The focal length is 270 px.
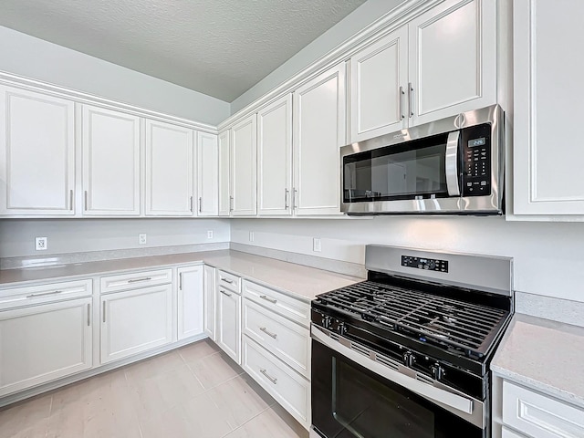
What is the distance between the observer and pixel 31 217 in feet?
6.74

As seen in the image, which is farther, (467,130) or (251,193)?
(251,193)

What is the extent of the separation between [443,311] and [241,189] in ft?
6.85

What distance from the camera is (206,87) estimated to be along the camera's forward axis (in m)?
3.21

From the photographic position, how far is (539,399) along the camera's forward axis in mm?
752

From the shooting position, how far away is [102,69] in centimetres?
266

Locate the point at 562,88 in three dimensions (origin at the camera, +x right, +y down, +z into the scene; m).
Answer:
(0.92, -0.45, 0.91)

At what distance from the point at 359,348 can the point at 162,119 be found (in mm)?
2770

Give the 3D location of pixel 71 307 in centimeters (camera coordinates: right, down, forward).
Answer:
(-169, 68, 204)

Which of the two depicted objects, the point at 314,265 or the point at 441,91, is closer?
the point at 441,91

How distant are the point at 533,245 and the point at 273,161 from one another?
178 centimetres

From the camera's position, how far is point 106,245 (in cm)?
269

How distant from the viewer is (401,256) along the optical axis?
1.59m

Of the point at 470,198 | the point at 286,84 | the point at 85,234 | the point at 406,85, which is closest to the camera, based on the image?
the point at 470,198

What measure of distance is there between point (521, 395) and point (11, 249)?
133 inches

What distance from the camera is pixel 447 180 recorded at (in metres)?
1.14

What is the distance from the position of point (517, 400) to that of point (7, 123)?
329cm

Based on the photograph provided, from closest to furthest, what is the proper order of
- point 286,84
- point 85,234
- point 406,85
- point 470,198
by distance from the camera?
point 470,198 < point 406,85 < point 286,84 < point 85,234

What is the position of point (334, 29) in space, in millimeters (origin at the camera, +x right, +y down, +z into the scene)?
(357, -1592, 2229)

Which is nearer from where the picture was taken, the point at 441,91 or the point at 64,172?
the point at 441,91

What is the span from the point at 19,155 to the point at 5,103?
38 centimetres

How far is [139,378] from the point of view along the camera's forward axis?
7.18ft

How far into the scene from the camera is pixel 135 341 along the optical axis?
2346mm
